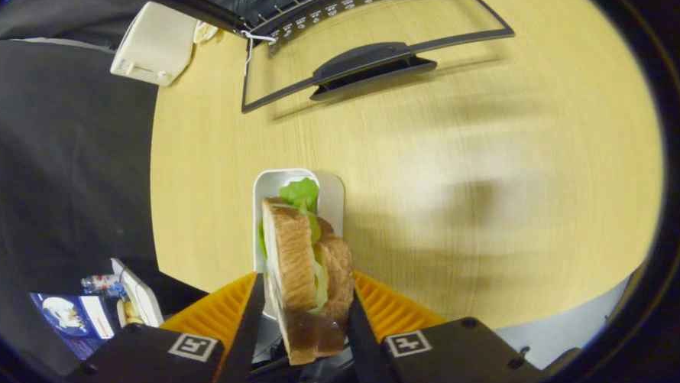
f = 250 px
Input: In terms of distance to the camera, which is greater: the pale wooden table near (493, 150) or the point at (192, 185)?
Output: the point at (192, 185)
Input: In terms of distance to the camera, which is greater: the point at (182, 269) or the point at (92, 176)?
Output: the point at (92, 176)
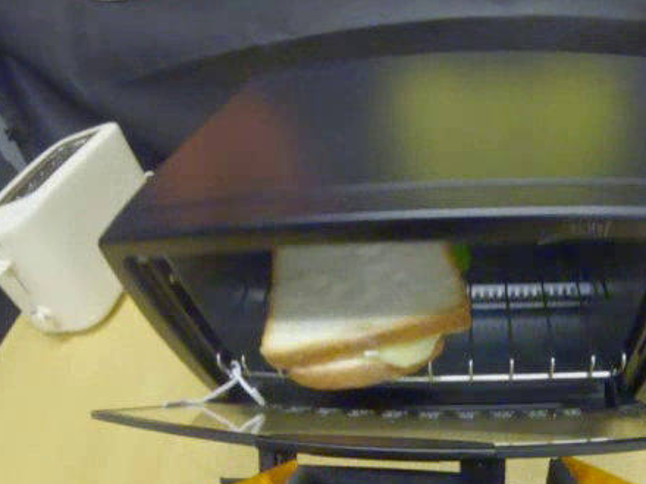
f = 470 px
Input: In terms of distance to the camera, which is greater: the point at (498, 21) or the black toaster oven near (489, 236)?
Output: the point at (498, 21)
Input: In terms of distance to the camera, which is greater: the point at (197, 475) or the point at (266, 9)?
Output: the point at (266, 9)
